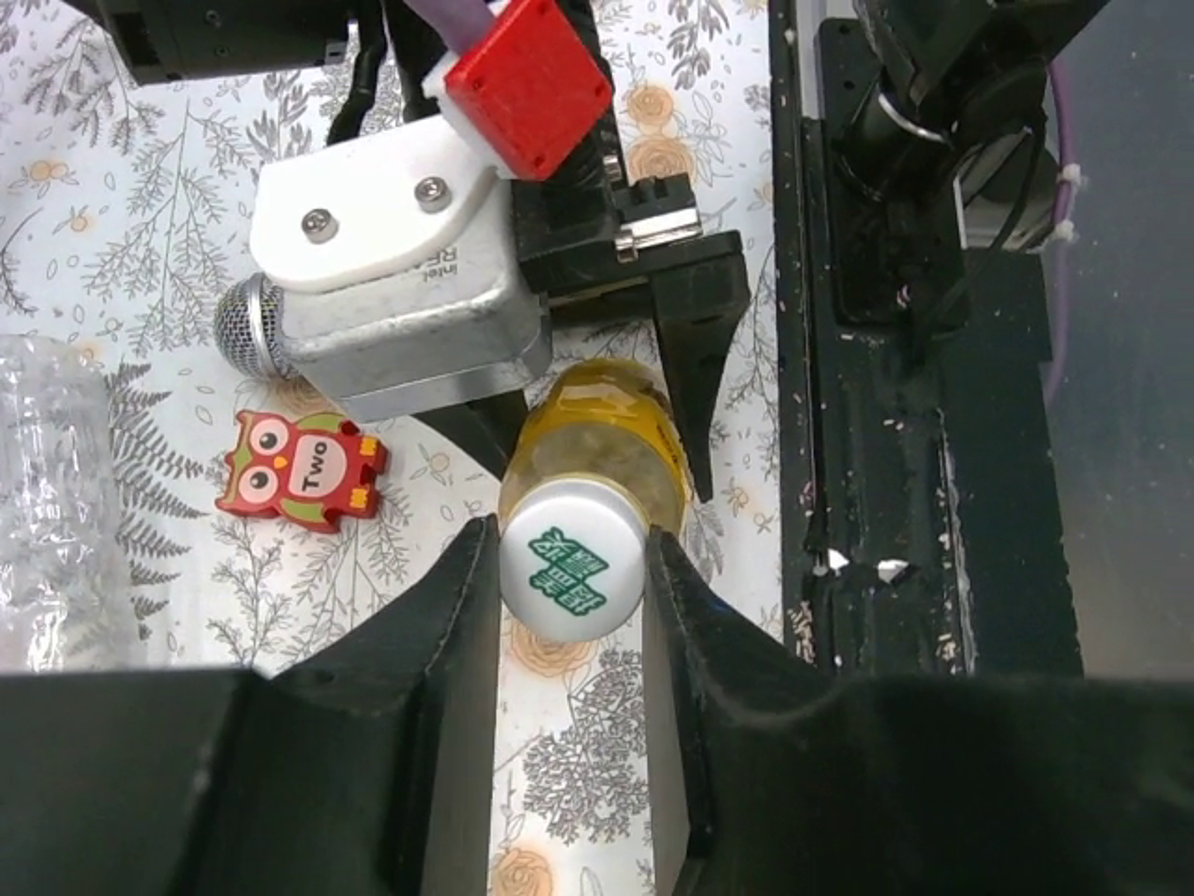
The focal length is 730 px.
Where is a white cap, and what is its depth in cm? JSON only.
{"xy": [573, 540], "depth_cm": 13.7}
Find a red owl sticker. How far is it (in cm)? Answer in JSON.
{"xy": [308, 471], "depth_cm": 33.7}
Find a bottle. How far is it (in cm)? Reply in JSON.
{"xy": [599, 447], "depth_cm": 18.0}
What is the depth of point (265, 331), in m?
0.325
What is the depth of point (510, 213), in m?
0.118
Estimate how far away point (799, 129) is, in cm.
42.0
